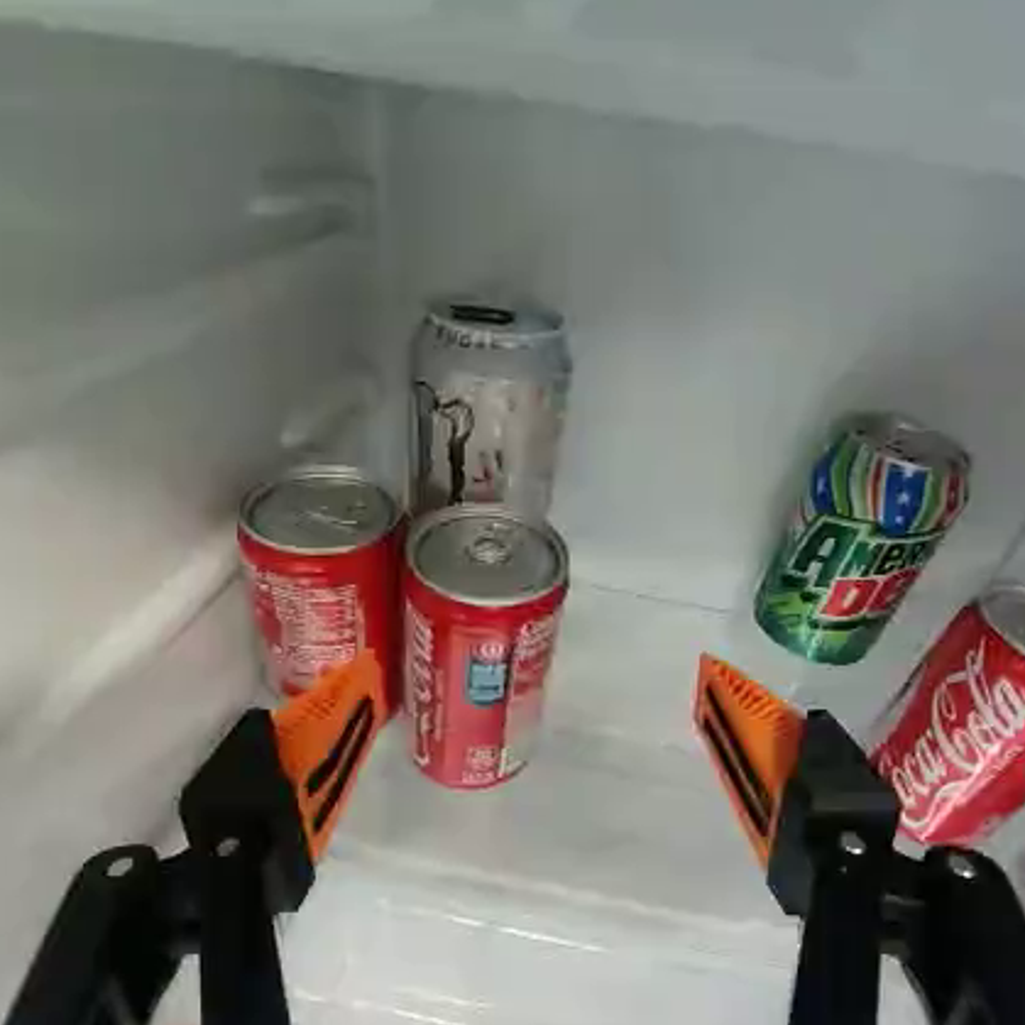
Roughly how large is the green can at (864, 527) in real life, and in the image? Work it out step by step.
True size ≈ 12.7 cm
Edges: (794, 652), (921, 426)
Apparent size = √((921 - 794)² + (652 - 426)²) = 259 px
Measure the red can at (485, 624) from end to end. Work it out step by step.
True size ≈ 11.0 cm
Edges: (485, 507), (485, 786)
Apparent size = 786 - 507 = 279 px
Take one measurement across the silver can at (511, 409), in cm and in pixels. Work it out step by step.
True size ≈ 6.0 cm
Edges: (415, 406), (564, 411)
Apparent size = √((564 - 415)² + (411 - 406)²) = 149 px
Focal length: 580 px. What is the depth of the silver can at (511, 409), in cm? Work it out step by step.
Distance = focal length × true size / apparent size = 580 × 6.0 / 149 = 23.4 cm
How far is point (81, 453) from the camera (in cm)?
14.5
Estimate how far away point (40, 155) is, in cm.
11.9
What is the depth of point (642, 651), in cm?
34.4
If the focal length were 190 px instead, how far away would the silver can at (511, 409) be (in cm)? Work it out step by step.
Distance = focal length × true size / apparent size = 190 × 6.0 / 149 = 7.7 cm
